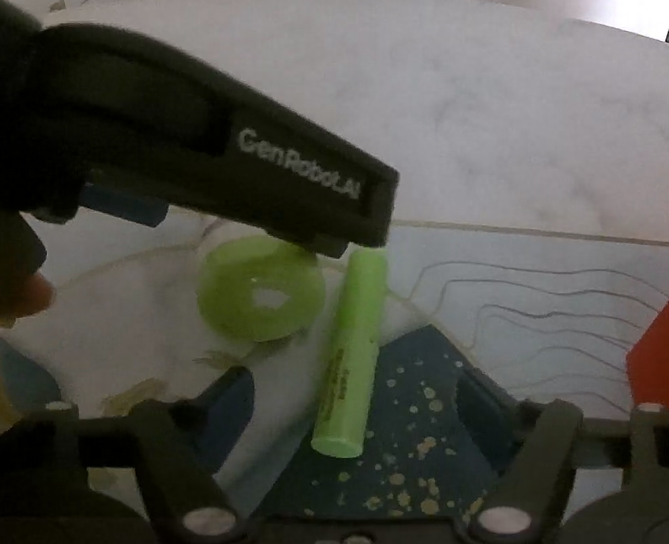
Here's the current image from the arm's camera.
> How much is the distance from the lime-green cylinder tube at (351,354) to the surface at (555,31)? Roughly is fine.
0.35 m
> closest to cam between the lime-green cylinder tube at (351,354) and the surface at (313,183)?
the surface at (313,183)
> Nearer to camera: the round lime-green lid at (259,296), or the surface at (484,192)?
the round lime-green lid at (259,296)
> Compare the surface at (555,31) with the surface at (381,261): which one is closer to the camera?
the surface at (381,261)
> What's the camera's distance to the surface at (606,113)? Roughly is fine.
0.28 m
> At what distance from the camera does the surface at (592,200) appear? Roughly is fine.
0.23 m
> What's the camera depth reading for the surface at (455,296)? Roughly is fine.
0.20 m
> What distance separates the surface at (484,192) from the round lime-green lid at (259,296)? Roughly is fine.
0.13 m
